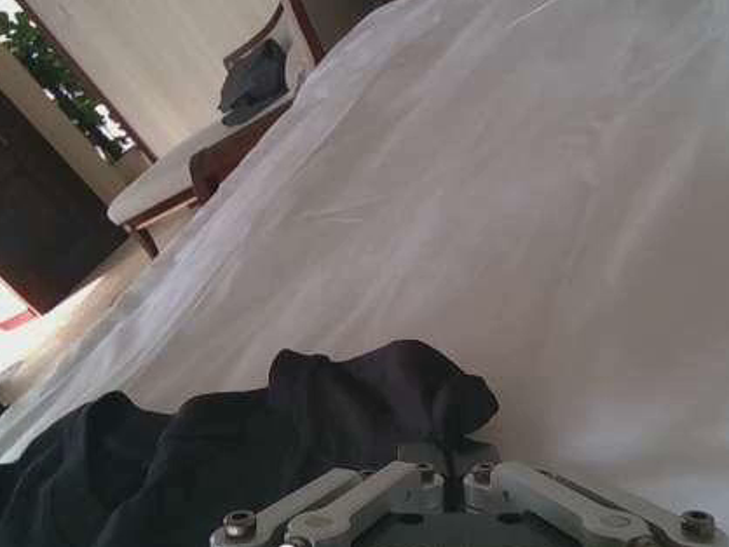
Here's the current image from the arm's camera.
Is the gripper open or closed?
Closed or nearly closed
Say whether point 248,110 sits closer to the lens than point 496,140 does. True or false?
False
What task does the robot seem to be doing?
Picking up or moving dark cloth
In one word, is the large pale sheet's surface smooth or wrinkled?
Wrinkled
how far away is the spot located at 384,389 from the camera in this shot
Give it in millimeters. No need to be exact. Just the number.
277
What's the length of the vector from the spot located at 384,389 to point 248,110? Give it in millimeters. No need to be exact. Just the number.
3081
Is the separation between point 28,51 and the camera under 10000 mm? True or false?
True
